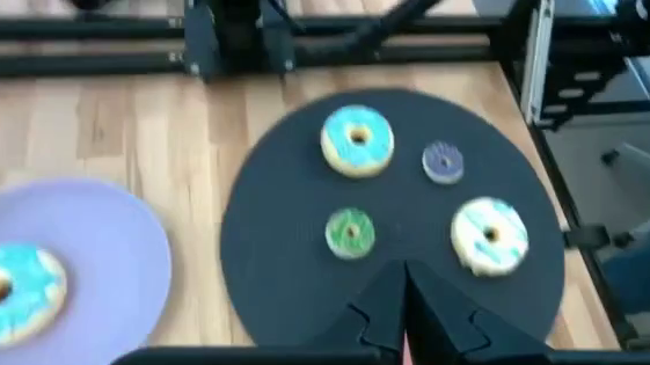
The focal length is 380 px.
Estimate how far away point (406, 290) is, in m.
0.084
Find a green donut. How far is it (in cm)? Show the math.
Location: (350, 230)
Edge pixels: (350, 207), (350, 258)
Span in pixels = 258 - 207 = 51 px
Real span ~ 5.4 cm
Distance from the camera = focal length * real span / span in pixels = 380 * 5.4 / 51 = 40.2 cm
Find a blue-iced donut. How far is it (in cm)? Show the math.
Location: (358, 132)
Edge pixels: (321, 141), (393, 141)
Span in pixels = 393 - 321 = 72 px
Real span ~ 8.1 cm
Distance from the camera = focal length * real span / span in pixels = 380 * 8.1 / 72 = 42.8 cm
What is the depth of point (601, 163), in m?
1.747
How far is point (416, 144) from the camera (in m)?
0.468
